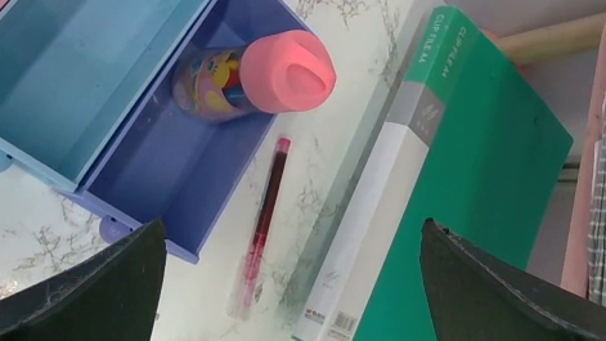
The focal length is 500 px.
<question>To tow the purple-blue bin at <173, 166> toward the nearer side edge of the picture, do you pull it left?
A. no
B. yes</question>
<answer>B. yes</answer>
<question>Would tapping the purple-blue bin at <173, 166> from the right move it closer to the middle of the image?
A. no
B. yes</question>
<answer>A. no</answer>
